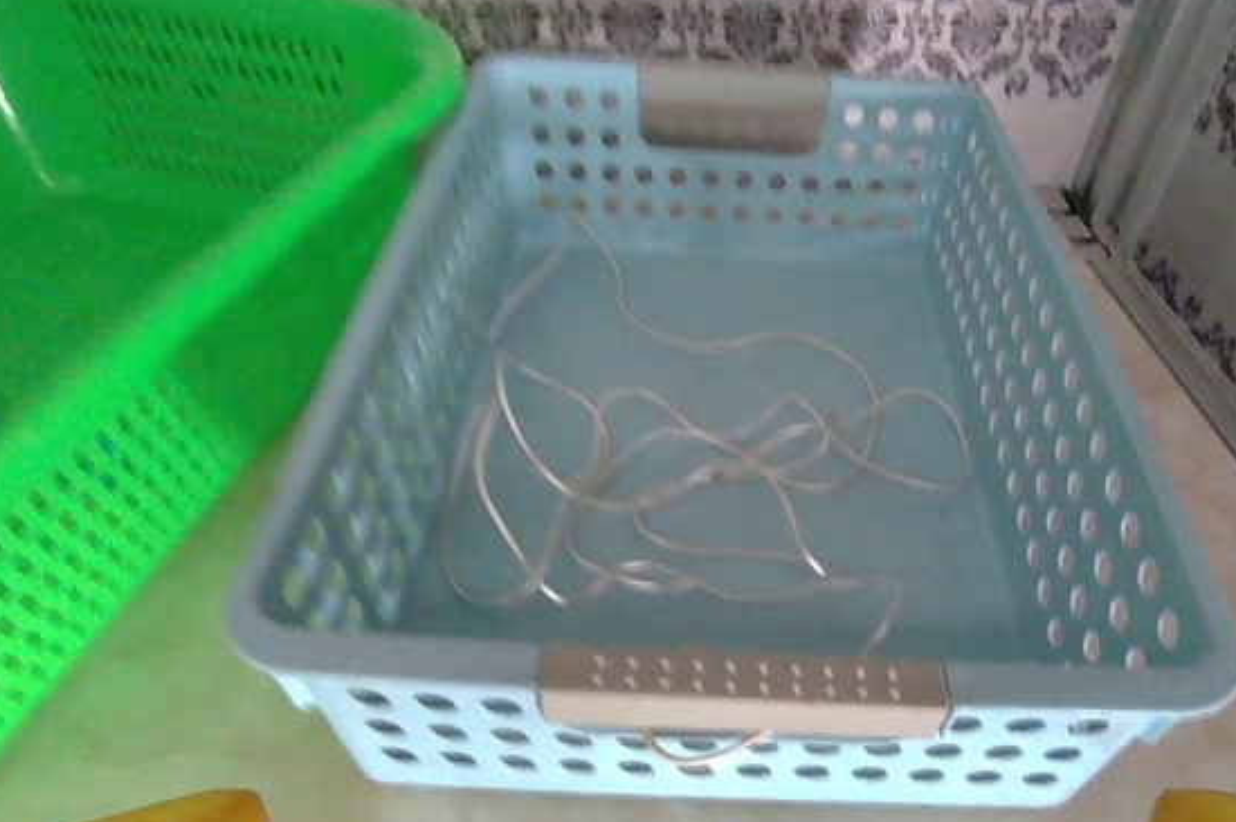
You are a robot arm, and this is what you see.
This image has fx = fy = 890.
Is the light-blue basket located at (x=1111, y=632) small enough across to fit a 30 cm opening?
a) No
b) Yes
b)
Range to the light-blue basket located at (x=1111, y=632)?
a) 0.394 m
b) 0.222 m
b)
